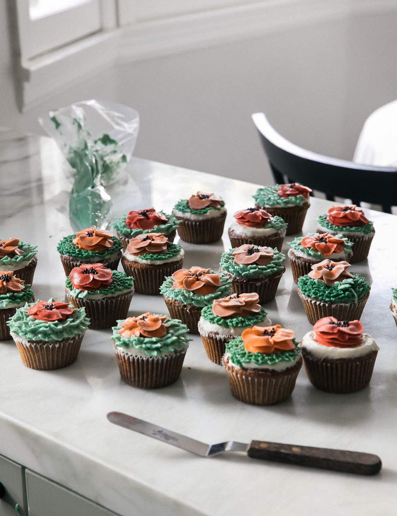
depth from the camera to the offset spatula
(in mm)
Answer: ~894 millimeters
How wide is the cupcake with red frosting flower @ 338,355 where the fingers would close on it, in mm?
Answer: ~70 millimeters
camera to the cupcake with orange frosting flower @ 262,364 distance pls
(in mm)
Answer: ~963 millimeters
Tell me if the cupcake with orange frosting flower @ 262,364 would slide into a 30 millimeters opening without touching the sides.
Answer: No
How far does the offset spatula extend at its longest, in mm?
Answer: ~237 millimeters
